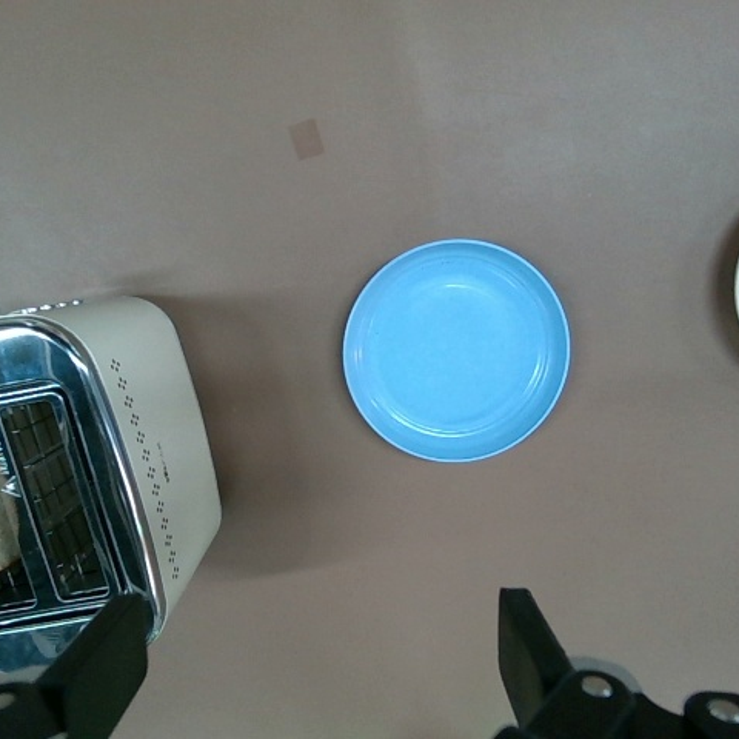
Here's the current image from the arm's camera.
Measured along the approach axis, the fingertips are short of the blue plate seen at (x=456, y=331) by 15 in.
The planar move that aligns the end effector with the toaster is 7 in to the left and 1 in up.
To line the gripper up with the blue plate, it should move 4 in to the right and 3 in up.
The toaster lies ahead of the gripper tips, along the gripper axis, by 8 in.
